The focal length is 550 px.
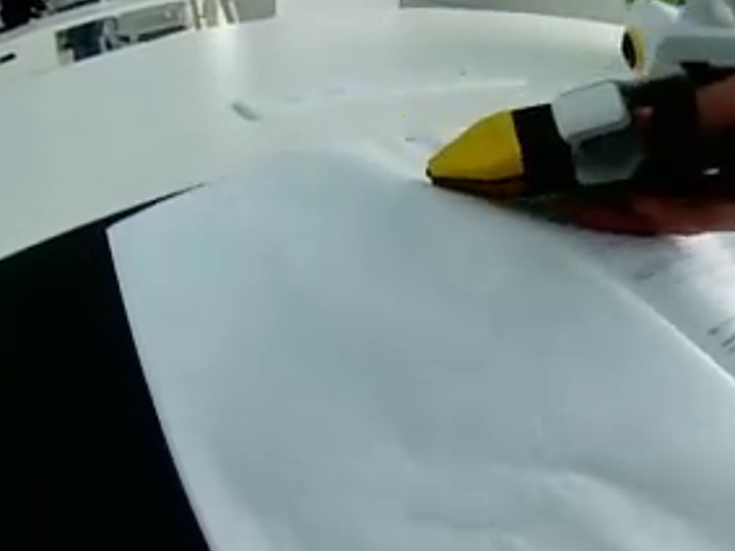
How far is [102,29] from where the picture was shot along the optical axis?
3.542 m

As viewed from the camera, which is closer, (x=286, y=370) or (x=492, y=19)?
(x=286, y=370)

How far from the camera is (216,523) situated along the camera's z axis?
5.34 inches

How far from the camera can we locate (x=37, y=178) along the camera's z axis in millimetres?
361

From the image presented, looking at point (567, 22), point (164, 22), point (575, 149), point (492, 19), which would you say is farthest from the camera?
point (164, 22)

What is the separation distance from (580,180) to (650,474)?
14.2 centimetres

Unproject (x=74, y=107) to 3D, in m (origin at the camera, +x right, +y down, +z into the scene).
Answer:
(-0.318, -0.201, 0.523)

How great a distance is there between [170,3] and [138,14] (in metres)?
1.832

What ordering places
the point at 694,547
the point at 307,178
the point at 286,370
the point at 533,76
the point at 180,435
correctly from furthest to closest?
the point at 533,76 → the point at 307,178 → the point at 286,370 → the point at 180,435 → the point at 694,547

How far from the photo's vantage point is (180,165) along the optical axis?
0.346m

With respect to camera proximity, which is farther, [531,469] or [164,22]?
[164,22]

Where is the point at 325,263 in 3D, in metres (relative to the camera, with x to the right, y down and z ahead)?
(-0.018, -0.005, 0.236)

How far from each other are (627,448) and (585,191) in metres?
0.138

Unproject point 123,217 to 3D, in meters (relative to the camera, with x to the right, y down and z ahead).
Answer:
(-0.138, -0.039, 0.291)

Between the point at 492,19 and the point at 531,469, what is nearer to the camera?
the point at 531,469

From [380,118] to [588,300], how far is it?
25.3cm

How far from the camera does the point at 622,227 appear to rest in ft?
0.815

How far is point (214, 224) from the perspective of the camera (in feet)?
0.888

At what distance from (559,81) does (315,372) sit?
20.38 inches

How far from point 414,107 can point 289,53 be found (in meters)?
0.281

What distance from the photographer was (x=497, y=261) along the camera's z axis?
0.760ft

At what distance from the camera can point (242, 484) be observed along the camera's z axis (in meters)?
0.146

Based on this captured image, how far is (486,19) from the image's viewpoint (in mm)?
1000
